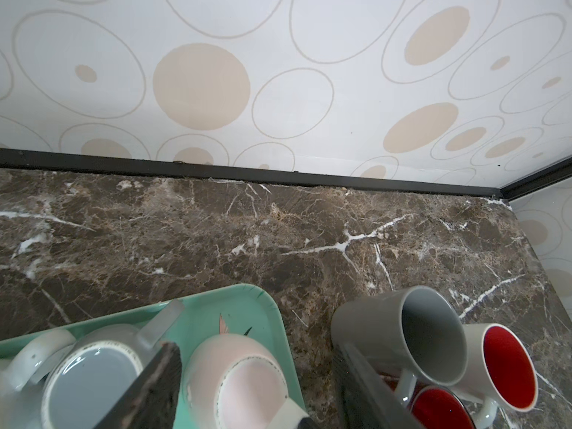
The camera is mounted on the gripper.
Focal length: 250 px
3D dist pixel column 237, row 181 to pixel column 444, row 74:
287 mm
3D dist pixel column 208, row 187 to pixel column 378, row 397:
304 mm
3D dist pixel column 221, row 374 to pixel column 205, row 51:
261 mm
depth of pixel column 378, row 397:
69 mm
